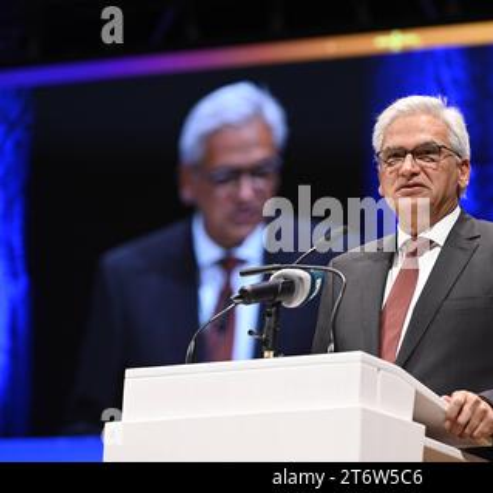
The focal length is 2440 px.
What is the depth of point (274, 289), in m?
5.266
